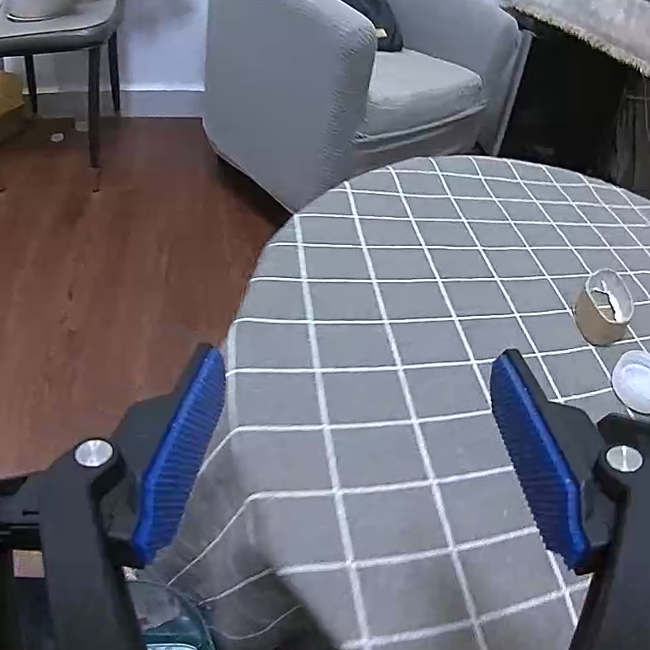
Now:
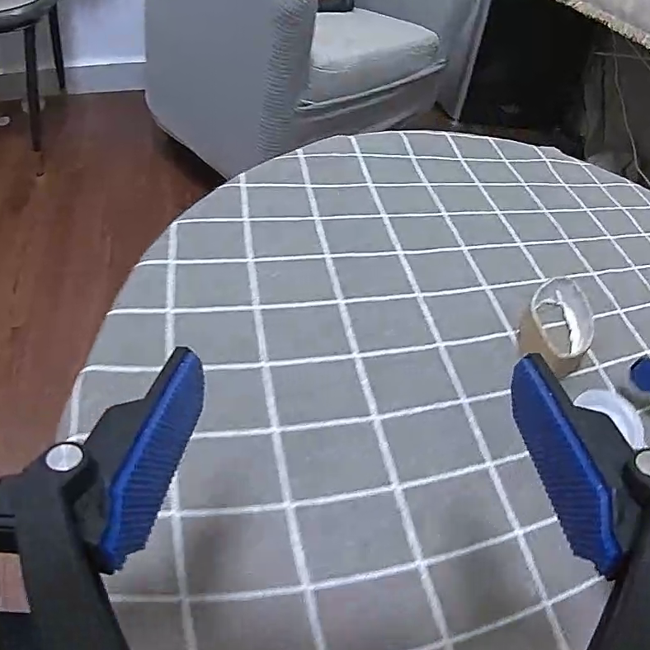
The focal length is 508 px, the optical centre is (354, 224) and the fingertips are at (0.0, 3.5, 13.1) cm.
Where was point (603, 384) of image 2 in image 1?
[641, 359]
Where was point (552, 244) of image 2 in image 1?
[594, 250]
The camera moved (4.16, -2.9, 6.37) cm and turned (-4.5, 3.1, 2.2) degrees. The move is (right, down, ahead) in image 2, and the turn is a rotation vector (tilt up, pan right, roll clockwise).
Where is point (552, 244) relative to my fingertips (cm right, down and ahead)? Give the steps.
In image 1: (594, 250)
Lens distortion: significant, but it mostly cancels in the depth
Without the rotation = (594, 250) rotated by (4.5, -3.1, -2.2) degrees = (561, 201)
Parallax in y = 201 - 244 = -43 px
Pixels from centre = 201 - 224 = -23 px
Depth = (focal length · move down - pixels from centre · move ahead) / parallax = (508 · (-2.9) - (-23) · 6.37) / (-43) = (-1473.2 - (-146.51)) / (-43) = -1326.69 / (-43) = 30.9 cm
Right of the camera ≈ 12.7 cm
Down from the camera ≈ 1.3 cm
Offset = (right, down, depth) - fingertips = (12.7, 1.3, 30.9) - (0.0, 3.5, 13.1) = (12.7, -2.2, 17.8) cm
Between the fingers? no
